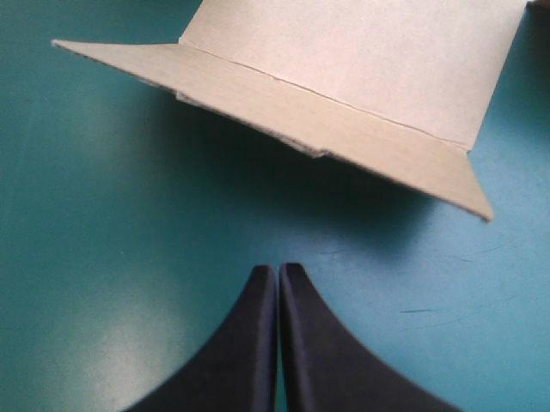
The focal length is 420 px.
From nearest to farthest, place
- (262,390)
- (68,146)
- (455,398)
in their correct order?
(262,390) < (455,398) < (68,146)

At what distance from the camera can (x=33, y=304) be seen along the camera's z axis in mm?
219

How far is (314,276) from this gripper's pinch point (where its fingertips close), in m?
0.10

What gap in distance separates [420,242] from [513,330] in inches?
2.19

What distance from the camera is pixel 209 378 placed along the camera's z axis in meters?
0.07

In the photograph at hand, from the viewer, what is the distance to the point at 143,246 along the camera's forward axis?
22.4 cm

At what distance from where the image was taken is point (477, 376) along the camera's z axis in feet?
0.64

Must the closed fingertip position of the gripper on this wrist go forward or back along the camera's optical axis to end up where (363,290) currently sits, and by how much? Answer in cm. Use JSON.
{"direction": "forward", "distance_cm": 8.8}

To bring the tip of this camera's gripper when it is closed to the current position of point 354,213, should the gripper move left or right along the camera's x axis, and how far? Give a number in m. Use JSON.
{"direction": "right", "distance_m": 0.041}

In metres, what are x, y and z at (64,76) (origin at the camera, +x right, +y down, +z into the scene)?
(-0.125, -0.066, 0.259)

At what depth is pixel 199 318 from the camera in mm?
210

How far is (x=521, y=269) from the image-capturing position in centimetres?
20.5

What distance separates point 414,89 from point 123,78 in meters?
0.17

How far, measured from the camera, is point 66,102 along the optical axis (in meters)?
0.25

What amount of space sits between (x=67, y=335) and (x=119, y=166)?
90mm

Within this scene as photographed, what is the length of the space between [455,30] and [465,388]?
188 millimetres

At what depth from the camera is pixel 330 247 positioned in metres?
0.21

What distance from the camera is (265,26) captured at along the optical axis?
25.6 centimetres

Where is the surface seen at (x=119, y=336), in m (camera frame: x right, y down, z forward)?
(-0.075, 0.075, 0.211)

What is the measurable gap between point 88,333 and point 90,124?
0.379ft

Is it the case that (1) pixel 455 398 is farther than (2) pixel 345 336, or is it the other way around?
(1) pixel 455 398

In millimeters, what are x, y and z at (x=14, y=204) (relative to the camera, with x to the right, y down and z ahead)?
(-142, 11, 237)

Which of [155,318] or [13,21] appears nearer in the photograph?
[155,318]

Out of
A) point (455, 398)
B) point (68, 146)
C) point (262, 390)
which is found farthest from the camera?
point (68, 146)

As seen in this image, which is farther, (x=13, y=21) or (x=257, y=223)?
(x=13, y=21)

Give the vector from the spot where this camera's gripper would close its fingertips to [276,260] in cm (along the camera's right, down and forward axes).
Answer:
(0.1, 0.7, 9.6)
